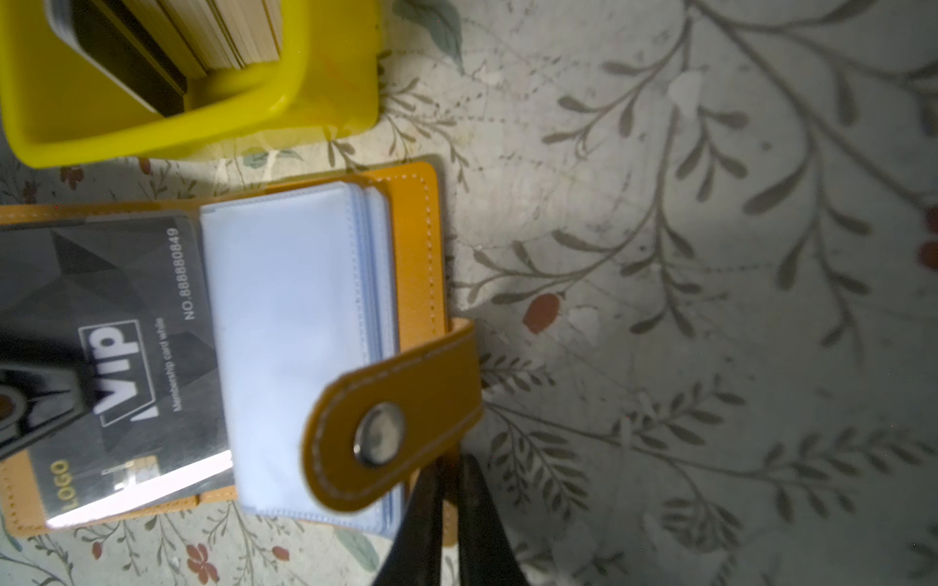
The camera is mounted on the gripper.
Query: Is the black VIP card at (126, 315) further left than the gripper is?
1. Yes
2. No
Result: 1
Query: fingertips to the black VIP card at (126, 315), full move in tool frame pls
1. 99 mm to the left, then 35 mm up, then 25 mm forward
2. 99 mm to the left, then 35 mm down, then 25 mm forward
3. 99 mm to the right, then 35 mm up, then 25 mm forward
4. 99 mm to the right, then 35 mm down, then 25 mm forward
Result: 1
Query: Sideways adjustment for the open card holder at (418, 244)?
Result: 8 mm to the left
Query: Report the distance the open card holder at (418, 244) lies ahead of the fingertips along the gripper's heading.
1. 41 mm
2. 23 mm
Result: 2
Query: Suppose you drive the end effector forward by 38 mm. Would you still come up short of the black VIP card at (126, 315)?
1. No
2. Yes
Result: 1
